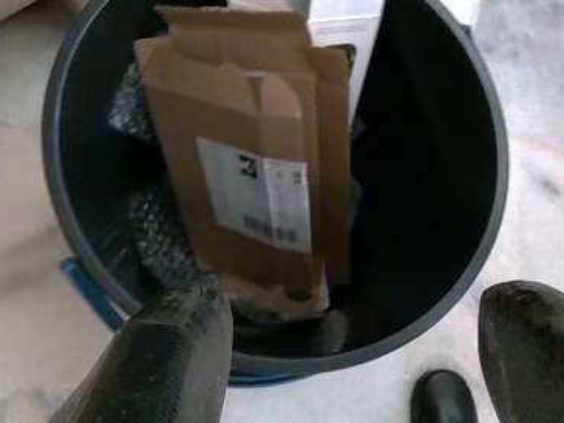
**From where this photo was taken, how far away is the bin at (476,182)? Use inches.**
17 in.

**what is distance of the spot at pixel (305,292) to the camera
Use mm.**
About 562 mm from the camera.

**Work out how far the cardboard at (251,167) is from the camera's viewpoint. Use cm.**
Depth: 46 cm.

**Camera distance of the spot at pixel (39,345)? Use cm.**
It's roughly 60 cm from the lens.

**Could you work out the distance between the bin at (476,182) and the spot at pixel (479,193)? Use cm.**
It comes to 1 cm.

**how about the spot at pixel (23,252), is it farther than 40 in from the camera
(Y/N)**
N.

